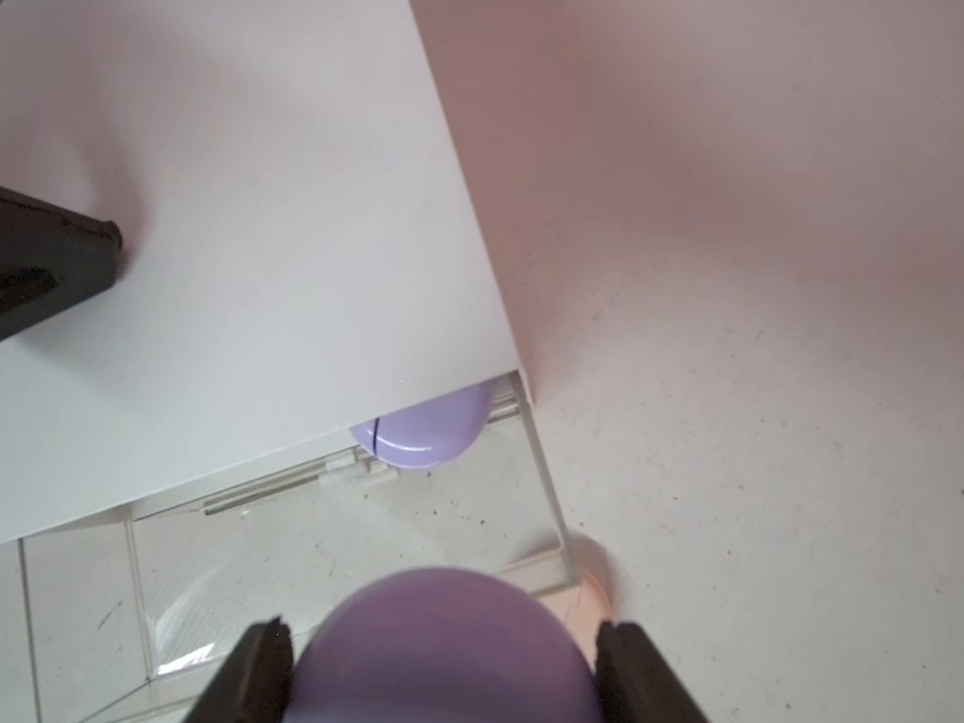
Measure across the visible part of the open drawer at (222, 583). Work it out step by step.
Physical size ≈ 28.6 cm
Edges: (29, 645), (548, 481)
Size in the image = √((548 − 29)² + (645 − 481)²) = 544 px
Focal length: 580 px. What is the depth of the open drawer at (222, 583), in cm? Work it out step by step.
Depth = focal length × physical size ÷ size in the image = 580 × 28.6 ÷ 544 = 30.5 cm
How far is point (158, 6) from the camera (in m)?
0.196
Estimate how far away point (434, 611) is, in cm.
8.7
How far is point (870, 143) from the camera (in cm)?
29.6
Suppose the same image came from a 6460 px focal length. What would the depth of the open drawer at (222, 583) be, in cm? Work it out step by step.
Depth = focal length × physical size ÷ size in the image = 6460 × 28.6 ÷ 544 = 339.6 cm
